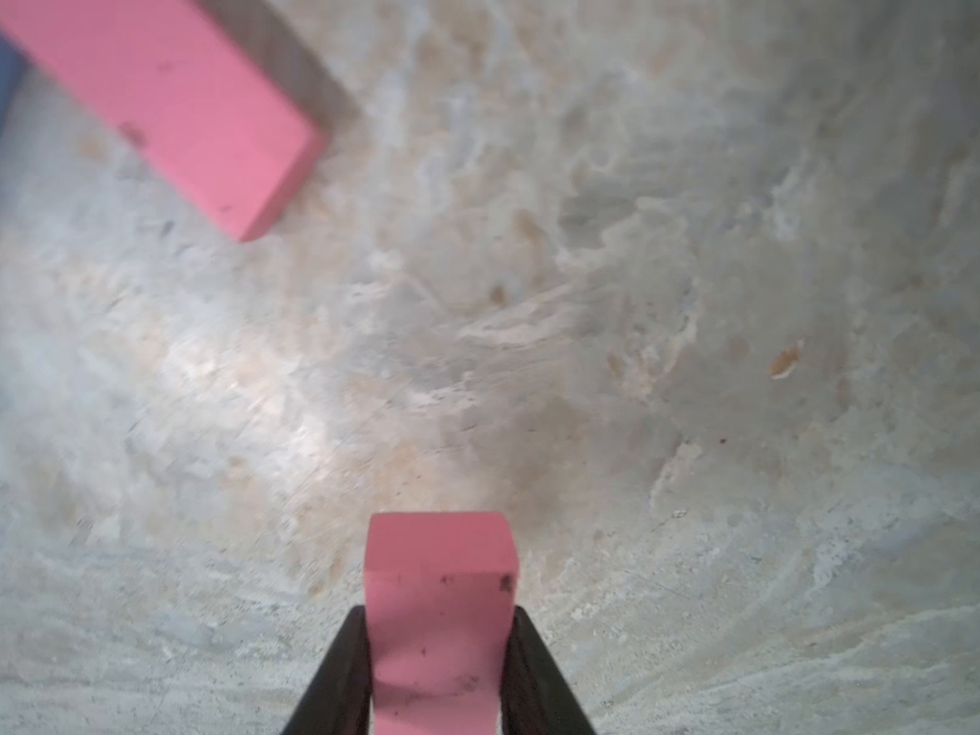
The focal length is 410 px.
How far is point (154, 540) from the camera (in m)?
0.143
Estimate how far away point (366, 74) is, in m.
0.094
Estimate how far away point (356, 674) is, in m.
0.076
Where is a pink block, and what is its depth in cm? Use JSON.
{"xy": [439, 560], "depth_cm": 7.7}
